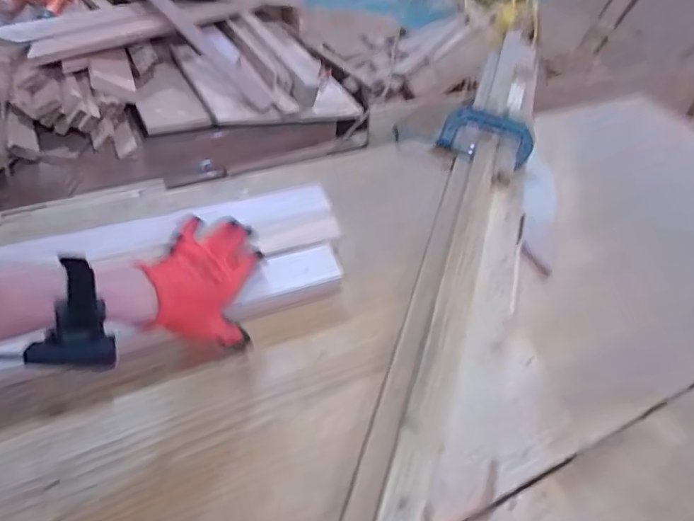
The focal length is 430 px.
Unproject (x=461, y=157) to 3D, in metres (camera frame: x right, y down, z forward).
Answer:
(0.221, -0.198, 0.825)

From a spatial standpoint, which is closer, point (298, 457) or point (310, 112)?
point (298, 457)

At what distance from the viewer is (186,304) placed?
46.0 cm

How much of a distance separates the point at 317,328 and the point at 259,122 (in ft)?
2.26

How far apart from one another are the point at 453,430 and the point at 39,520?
41.6cm

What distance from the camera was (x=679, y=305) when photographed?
651 mm

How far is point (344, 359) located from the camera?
542 millimetres

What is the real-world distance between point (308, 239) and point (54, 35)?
755mm

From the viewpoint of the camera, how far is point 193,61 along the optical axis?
1.11m

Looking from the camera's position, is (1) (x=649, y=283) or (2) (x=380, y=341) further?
(1) (x=649, y=283)

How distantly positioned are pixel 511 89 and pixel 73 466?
3.536 ft

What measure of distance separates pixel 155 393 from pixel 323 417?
197mm

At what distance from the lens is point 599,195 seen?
875 millimetres

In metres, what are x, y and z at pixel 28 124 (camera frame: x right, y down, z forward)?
(-0.664, -0.282, 0.892)

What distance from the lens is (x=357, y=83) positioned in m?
1.46

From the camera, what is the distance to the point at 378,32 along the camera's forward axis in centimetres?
161.9

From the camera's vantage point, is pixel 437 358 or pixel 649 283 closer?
pixel 437 358

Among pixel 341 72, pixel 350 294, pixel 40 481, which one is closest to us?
pixel 40 481

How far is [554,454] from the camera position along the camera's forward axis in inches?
19.07

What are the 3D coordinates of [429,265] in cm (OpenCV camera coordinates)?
(11.7, 0.8, 61.0)

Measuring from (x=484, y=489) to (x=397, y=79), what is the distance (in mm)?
1259

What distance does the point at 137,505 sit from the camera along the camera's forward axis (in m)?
0.42

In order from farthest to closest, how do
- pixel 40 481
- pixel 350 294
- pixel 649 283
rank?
pixel 649 283, pixel 350 294, pixel 40 481
